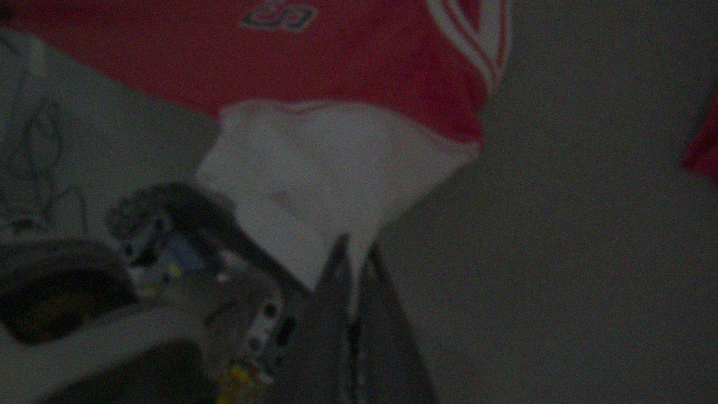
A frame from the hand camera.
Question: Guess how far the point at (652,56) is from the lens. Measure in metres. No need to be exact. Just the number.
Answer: 0.16

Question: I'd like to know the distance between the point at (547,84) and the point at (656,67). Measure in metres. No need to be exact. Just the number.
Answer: 0.06

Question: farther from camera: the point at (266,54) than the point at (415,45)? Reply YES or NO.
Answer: YES

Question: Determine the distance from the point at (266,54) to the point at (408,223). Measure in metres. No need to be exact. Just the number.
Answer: 0.17

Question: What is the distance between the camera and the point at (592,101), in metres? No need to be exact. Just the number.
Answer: 0.17

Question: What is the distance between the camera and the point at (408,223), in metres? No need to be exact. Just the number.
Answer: 0.21

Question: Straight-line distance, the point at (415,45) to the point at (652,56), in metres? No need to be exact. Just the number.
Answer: 0.14

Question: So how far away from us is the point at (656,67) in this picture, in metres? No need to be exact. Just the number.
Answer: 0.16

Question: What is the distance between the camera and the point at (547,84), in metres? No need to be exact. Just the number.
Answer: 0.17

